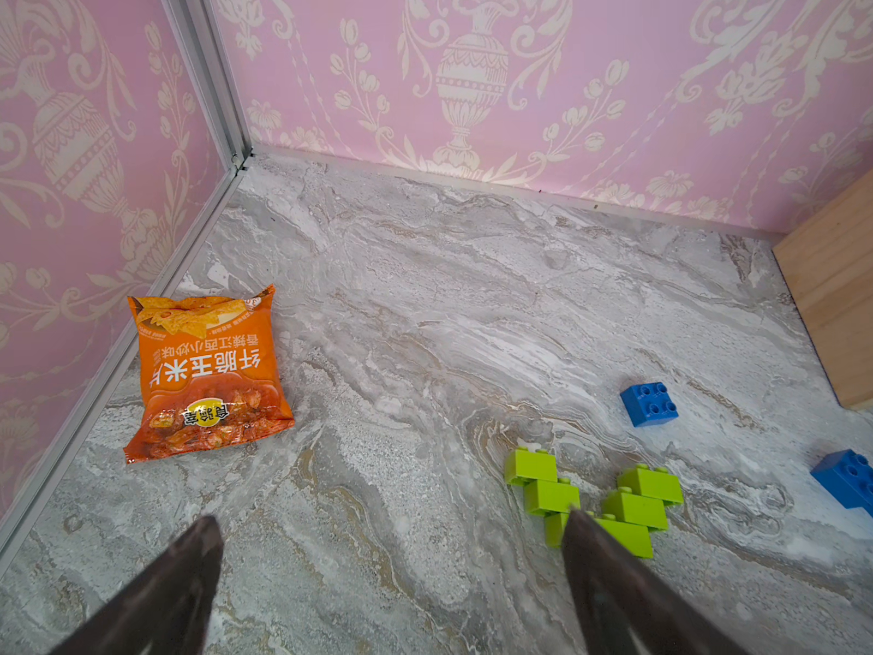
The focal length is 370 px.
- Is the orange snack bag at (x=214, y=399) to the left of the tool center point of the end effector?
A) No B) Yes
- B) Yes
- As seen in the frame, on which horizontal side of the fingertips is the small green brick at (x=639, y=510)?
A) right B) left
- A) right
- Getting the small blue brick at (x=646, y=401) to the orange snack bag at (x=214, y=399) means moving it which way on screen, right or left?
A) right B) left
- B) left
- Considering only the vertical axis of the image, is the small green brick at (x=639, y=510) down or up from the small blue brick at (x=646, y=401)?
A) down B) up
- A) down
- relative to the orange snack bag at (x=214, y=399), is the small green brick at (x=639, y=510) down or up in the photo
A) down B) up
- A) down
